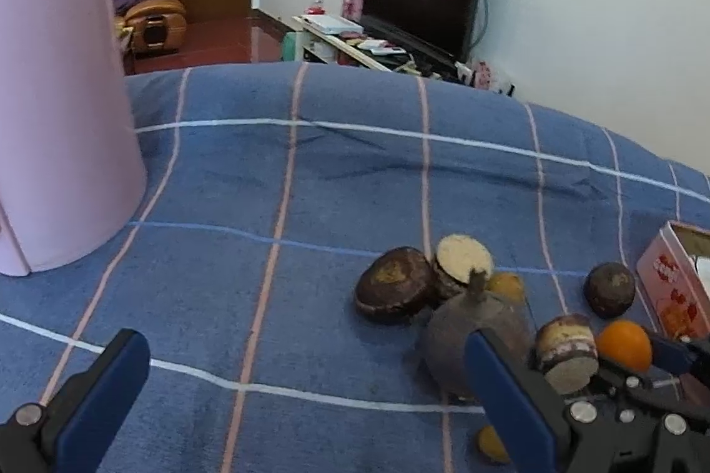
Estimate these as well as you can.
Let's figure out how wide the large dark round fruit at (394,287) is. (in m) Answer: 0.041
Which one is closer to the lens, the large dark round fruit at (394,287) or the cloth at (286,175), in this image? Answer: large dark round fruit
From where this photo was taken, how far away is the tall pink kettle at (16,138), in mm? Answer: 142
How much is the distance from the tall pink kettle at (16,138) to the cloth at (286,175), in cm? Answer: 16.7
